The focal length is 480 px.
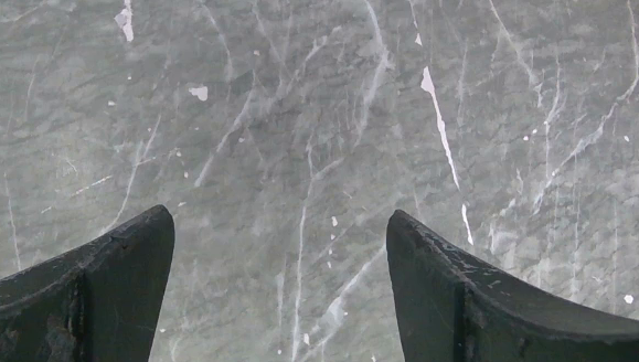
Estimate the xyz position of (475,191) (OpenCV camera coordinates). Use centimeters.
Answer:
(11.9, 0.8, 37.3)

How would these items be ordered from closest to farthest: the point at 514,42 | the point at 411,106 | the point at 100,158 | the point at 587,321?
the point at 587,321 → the point at 100,158 → the point at 411,106 → the point at 514,42

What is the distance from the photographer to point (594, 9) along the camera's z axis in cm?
42.7

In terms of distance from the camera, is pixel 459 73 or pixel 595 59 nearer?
pixel 459 73

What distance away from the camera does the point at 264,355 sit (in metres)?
0.322

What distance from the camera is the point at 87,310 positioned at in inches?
3.48

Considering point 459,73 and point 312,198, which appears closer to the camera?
point 312,198

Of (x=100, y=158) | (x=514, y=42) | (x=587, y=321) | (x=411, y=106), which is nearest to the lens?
(x=587, y=321)

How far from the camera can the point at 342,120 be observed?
0.362 m

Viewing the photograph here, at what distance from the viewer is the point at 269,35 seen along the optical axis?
36.4 centimetres

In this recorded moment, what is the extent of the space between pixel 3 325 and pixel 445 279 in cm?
7.3

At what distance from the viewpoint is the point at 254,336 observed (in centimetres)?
32.3

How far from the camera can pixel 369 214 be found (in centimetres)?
35.3

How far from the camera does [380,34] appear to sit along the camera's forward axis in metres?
0.382

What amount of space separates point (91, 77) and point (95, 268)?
0.932ft

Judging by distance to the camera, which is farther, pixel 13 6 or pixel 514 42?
pixel 514 42

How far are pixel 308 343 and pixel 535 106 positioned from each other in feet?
0.860

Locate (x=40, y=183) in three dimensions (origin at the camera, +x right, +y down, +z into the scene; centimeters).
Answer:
(-18.9, 0.2, 31.3)

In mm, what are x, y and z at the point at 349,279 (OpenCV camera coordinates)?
(21, 69, 342)

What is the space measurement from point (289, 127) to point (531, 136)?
7.76 inches

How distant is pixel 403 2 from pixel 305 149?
15.3 cm

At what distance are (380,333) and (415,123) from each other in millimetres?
159

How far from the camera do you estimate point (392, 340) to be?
340 millimetres
